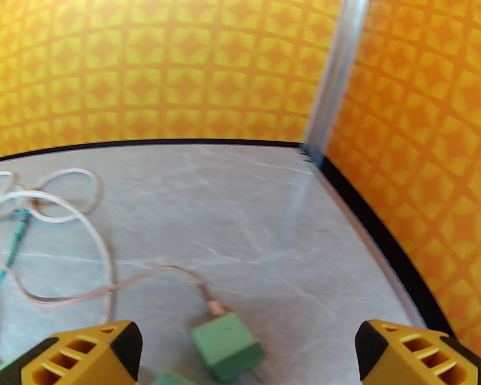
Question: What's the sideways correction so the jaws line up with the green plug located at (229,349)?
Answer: 12 mm to the left.

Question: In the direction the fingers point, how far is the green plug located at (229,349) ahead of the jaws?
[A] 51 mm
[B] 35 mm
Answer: [B] 35 mm

